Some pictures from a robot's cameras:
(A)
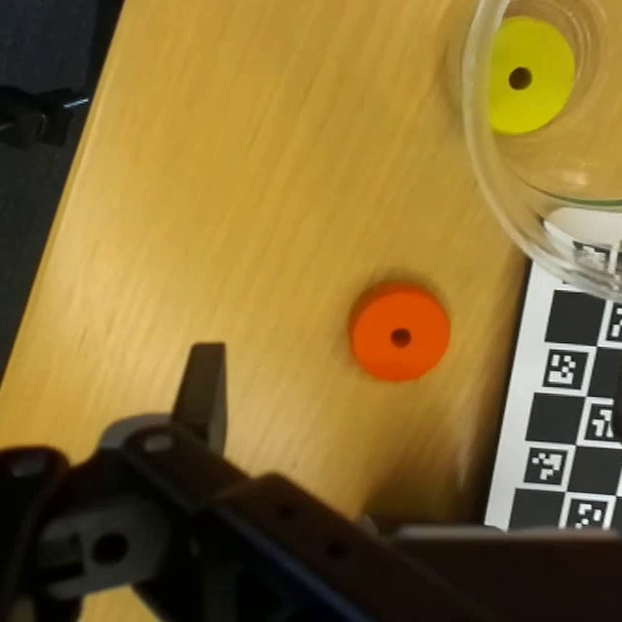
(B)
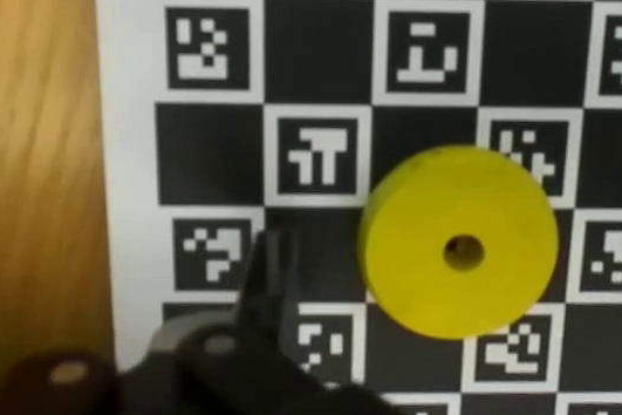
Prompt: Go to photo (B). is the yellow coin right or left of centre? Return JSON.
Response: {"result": "right"}

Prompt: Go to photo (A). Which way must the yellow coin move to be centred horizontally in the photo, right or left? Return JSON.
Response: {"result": "left"}

